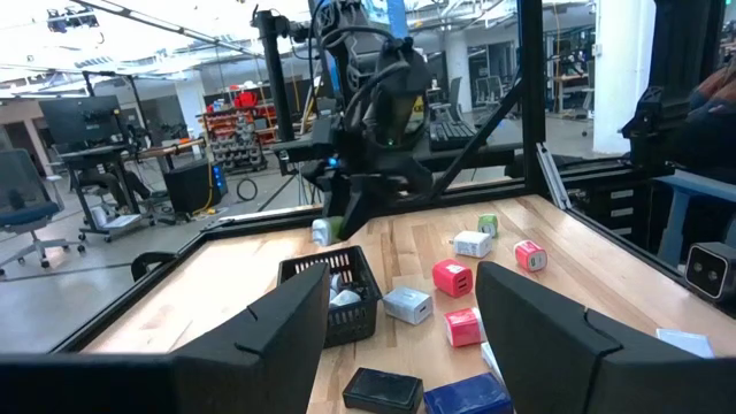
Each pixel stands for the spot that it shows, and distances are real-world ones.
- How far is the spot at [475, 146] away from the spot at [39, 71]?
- roughly 527cm
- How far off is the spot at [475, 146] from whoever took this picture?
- roughly 72cm
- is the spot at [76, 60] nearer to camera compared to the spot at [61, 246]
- no
